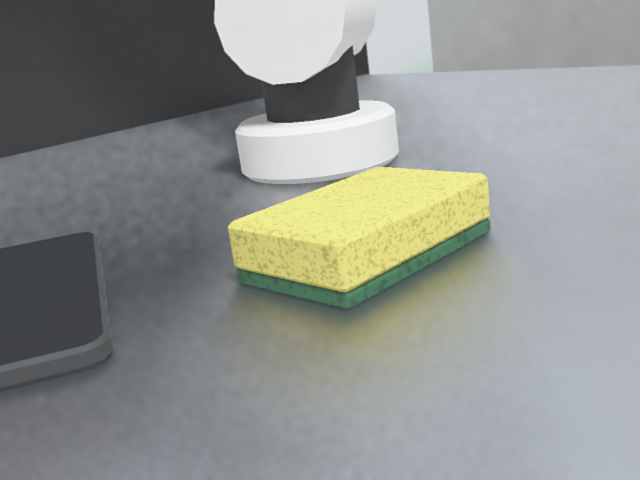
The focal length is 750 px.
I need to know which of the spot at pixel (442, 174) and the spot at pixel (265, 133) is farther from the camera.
the spot at pixel (265, 133)
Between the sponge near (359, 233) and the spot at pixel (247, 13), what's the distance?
229 millimetres
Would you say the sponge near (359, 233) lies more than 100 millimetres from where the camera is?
yes
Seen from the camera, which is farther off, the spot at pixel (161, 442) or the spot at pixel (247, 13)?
the spot at pixel (247, 13)
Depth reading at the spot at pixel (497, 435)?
179 millimetres
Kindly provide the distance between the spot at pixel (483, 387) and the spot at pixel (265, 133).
288 millimetres
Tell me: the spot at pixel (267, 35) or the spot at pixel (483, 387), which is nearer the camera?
the spot at pixel (483, 387)
